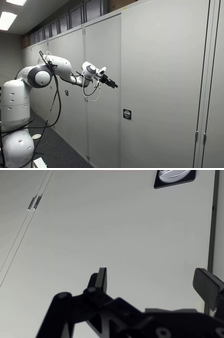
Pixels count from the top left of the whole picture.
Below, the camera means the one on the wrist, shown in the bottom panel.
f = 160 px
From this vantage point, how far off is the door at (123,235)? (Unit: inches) 15.0 inches.
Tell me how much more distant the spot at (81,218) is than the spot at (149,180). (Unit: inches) 3.7 inches.
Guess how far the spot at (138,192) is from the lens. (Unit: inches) 15.9 inches.
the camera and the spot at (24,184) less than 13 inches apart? No.
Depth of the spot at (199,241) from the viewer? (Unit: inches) 11.2 inches.
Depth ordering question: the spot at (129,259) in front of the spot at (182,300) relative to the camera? No.
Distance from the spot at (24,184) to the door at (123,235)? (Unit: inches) 27.6 inches.
